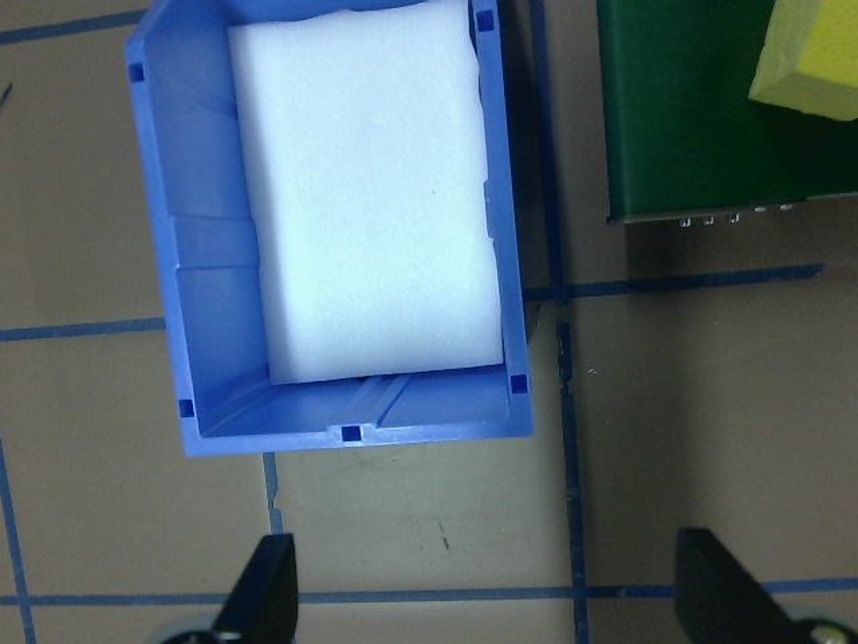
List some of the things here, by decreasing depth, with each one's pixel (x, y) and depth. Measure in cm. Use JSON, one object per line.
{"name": "white foam sheet", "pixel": [363, 136], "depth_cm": 43.2}
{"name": "blue plastic bin", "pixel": [180, 66], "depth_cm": 37.1}
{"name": "green box", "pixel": [685, 137], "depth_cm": 36.9}
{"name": "yellow block", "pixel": [807, 62], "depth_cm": 30.5}

